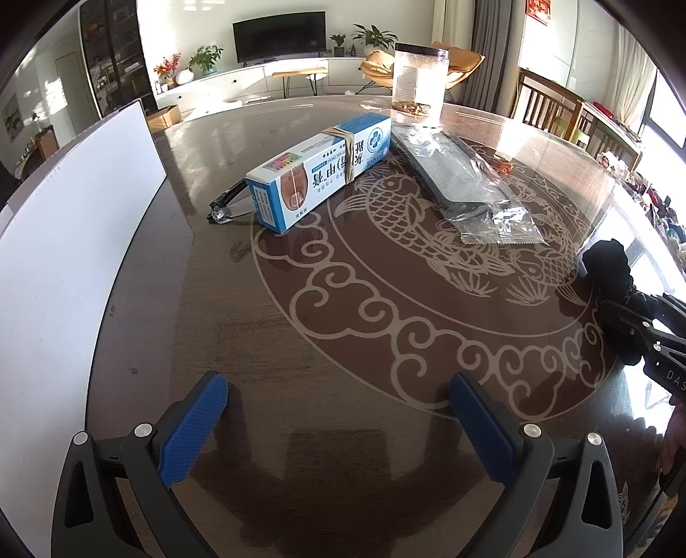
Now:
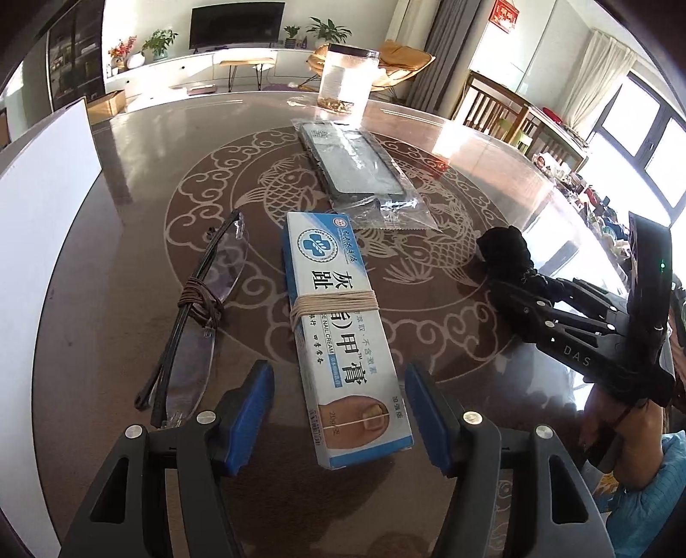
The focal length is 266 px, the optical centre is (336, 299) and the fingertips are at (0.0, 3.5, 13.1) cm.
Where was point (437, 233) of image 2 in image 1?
[545, 247]
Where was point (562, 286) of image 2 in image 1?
[657, 304]
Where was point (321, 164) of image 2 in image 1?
[421, 170]
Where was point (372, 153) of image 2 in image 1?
[467, 158]
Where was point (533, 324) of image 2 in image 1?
[639, 347]
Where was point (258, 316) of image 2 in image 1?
[380, 346]
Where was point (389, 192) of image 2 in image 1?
[496, 200]
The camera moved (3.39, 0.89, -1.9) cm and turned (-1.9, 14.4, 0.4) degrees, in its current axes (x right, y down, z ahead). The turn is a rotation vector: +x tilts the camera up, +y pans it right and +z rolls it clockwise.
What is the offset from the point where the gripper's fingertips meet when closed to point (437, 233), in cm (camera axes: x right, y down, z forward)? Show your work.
In image 1: (545, 247)
Lens distortion: too large to triangulate
Depth by eye ≈ 21.7 cm
Right of the camera ≈ 8.9 cm
Down from the camera ≈ -5.8 cm
Offset = (right, down, depth) - fingertips = (8.9, -5.8, 21.7) - (0.0, 3.5, 13.1) = (8.9, -9.3, 8.6) cm
Between the fingers? no
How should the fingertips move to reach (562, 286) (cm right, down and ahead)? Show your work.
In image 1: (657, 304)
Lens distortion: too large to triangulate
Depth by eye ≈ 16.2 cm
Right of the camera ≈ 18.9 cm
Down from the camera ≈ -1.0 cm
Offset = (right, down, depth) - fingertips = (18.9, -1.0, 16.2) - (0.0, 3.5, 13.1) = (18.9, -4.5, 3.1) cm
Between the fingers? no
